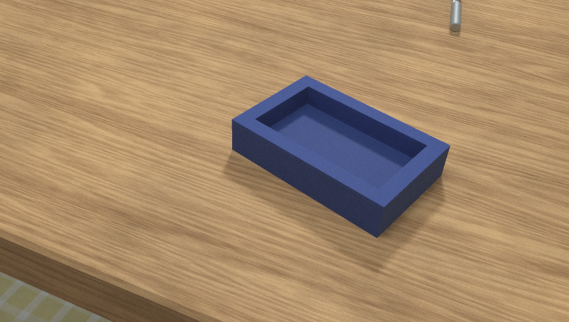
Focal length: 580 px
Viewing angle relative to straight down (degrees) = 50
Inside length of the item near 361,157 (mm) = 67
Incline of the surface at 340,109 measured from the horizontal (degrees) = 90
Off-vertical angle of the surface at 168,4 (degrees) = 90
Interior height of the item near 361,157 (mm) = 10
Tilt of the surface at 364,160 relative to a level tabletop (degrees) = 0
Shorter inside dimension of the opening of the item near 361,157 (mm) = 38
